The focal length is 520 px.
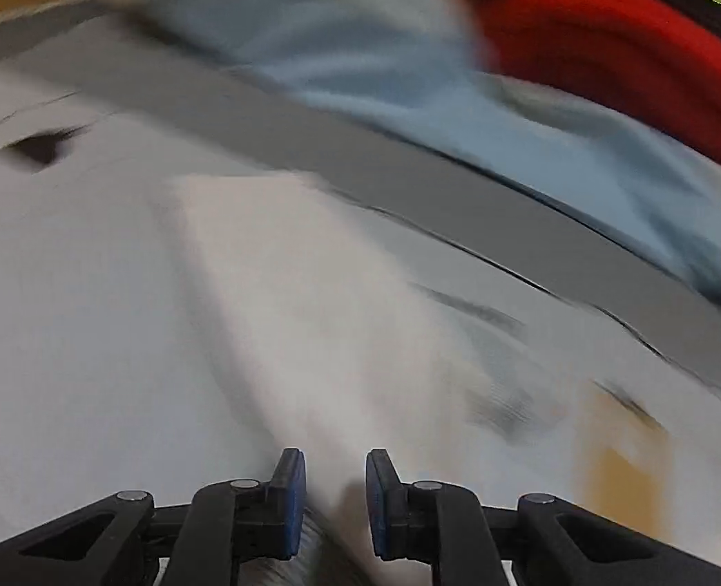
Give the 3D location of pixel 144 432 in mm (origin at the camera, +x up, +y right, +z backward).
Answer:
(-56, -88, -190)

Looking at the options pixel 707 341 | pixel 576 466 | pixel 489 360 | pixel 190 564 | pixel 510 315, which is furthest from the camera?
pixel 707 341

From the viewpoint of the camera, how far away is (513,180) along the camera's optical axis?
481 mm

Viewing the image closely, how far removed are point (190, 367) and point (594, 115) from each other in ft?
1.642

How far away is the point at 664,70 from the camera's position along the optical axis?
454 millimetres

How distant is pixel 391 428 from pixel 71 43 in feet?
1.904

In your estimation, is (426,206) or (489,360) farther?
(426,206)

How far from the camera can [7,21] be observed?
52.7 centimetres

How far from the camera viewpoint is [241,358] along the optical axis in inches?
9.21

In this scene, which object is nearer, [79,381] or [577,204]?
[79,381]

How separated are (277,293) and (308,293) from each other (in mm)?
17

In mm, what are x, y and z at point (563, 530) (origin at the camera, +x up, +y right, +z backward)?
(-42, 37, -80)

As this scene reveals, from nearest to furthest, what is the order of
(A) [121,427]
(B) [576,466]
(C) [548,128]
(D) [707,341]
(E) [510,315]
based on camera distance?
(A) [121,427] → (B) [576,466] → (E) [510,315] → (D) [707,341] → (C) [548,128]

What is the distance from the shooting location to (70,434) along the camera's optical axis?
0.584 feet

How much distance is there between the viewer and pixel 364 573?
0.536 feet

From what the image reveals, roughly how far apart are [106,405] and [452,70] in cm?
48.0

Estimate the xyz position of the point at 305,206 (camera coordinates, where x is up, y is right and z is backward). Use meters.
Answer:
(0.059, -0.037, -0.346)

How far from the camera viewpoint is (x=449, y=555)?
7.3 centimetres

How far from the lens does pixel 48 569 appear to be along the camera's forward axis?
58 millimetres

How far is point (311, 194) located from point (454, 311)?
0.134 metres

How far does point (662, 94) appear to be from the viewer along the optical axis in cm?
46.9

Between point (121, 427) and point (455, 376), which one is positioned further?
point (455, 376)

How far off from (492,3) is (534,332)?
440mm
